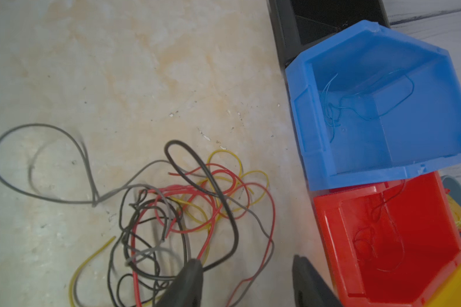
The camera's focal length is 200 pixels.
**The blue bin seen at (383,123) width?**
14.7 cm

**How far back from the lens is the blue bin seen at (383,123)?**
35.4 cm

